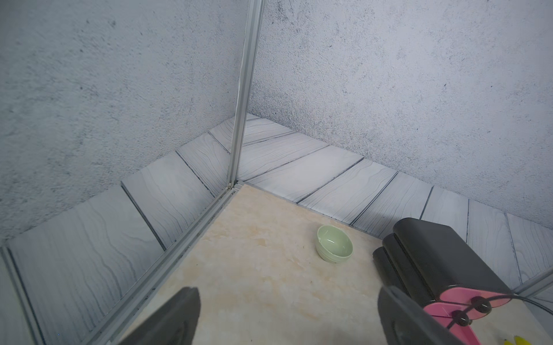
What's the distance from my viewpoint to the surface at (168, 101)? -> around 348 mm
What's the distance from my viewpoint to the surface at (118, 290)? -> around 380 mm
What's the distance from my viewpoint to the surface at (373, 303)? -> around 506 mm
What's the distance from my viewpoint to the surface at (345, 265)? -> around 578 mm
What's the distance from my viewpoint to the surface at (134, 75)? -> around 274 mm
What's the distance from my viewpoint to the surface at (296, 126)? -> around 622 mm
